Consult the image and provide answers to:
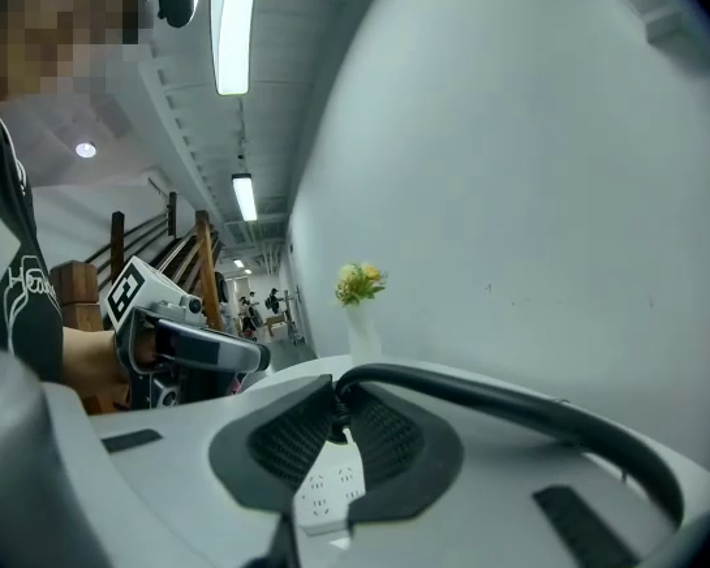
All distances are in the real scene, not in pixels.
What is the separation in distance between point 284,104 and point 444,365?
211.5 centimetres

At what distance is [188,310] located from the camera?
0.182m

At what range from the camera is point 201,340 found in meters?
0.136

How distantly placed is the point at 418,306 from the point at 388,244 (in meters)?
0.267

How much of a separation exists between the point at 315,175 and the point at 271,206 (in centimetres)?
201.0

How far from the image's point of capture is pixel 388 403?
76 millimetres

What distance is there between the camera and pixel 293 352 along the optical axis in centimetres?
327.9

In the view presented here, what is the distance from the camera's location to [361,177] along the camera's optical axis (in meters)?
0.848

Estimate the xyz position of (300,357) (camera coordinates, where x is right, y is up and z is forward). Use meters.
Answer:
(-0.893, -1.226, 3.065)

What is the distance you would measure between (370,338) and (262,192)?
2.992 m

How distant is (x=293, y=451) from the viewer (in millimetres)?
68

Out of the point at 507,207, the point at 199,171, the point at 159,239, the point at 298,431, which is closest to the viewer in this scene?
the point at 298,431

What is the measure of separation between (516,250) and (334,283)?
123.0cm

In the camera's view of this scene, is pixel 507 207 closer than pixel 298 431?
No

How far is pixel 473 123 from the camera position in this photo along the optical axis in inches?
13.45

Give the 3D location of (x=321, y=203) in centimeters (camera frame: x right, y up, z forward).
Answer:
(-26.0, 62.8, 144.9)

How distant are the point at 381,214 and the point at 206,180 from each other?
2.507 meters

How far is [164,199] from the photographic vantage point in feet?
10.031

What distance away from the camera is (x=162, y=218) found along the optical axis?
300.8cm

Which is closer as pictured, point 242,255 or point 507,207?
point 507,207

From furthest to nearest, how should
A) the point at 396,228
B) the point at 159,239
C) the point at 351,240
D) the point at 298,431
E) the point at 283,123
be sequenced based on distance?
the point at 159,239 > the point at 283,123 > the point at 351,240 > the point at 396,228 > the point at 298,431

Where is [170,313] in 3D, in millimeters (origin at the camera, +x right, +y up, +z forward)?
(-194, -32, 156)

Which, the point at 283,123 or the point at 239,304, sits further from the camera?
the point at 239,304
